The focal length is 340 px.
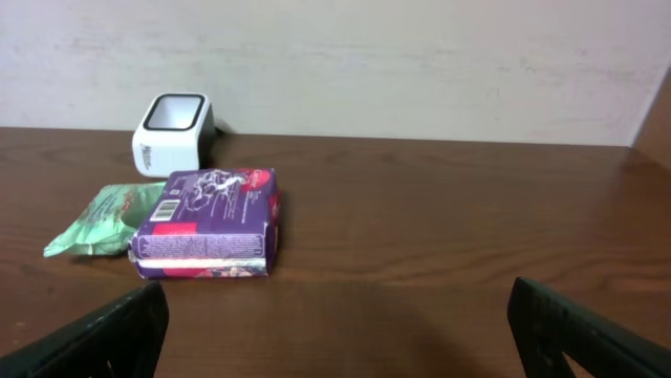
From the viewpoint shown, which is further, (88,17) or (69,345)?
(88,17)

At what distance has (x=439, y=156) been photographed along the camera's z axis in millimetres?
560

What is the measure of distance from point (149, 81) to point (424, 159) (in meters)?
0.473

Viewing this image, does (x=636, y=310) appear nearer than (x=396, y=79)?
Yes

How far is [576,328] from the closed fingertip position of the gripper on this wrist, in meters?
0.057

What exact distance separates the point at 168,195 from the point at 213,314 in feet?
0.407

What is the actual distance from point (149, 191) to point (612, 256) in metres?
0.504

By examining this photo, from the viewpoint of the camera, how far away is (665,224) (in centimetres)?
41.6

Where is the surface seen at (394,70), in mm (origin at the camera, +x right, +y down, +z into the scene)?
(101, -189, 551)

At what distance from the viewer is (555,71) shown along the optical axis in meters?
0.549

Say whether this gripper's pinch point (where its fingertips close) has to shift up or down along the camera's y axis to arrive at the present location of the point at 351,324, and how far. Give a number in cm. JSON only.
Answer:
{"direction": "down", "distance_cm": 7.9}

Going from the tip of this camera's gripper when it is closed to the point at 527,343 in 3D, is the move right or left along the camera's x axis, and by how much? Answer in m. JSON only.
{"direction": "right", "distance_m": 0.051}

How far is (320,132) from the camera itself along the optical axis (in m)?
0.611

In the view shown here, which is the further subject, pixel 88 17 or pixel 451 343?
pixel 88 17

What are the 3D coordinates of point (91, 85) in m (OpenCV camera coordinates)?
(-0.407, -0.172, 0.570)

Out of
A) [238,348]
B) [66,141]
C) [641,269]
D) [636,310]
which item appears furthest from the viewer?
[66,141]

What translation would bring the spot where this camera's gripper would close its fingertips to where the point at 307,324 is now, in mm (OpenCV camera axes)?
(-20, 78, 185)

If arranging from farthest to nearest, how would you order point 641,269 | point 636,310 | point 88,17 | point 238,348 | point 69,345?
point 88,17 > point 641,269 > point 636,310 > point 238,348 > point 69,345

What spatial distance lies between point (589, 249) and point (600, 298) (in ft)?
0.254

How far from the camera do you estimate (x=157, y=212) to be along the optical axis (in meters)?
0.310

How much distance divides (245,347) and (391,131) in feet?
1.463

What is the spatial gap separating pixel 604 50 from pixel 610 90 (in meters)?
0.073

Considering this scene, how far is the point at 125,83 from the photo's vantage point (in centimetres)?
56.6

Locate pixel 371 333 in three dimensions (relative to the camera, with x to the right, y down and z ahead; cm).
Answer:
(3.2, 11.8, 27.5)

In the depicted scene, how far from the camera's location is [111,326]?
0.234 ft

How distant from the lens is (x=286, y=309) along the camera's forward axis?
0.293 metres

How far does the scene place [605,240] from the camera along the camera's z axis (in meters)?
0.383
